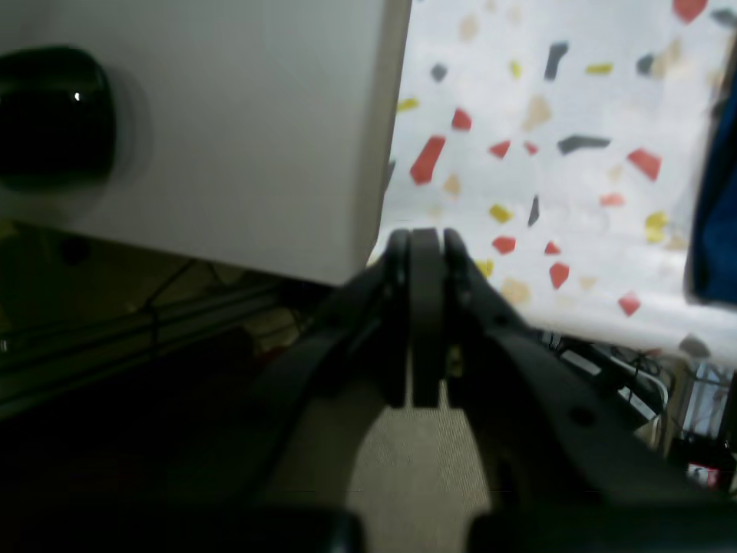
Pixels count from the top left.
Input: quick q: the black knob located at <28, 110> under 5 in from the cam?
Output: Nope.
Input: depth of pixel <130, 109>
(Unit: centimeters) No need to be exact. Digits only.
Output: 24
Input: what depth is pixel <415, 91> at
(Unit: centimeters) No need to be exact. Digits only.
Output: 17
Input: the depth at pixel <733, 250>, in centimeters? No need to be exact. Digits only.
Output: 14
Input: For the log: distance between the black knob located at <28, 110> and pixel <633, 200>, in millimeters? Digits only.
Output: 292
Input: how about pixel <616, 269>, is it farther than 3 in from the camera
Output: Yep.
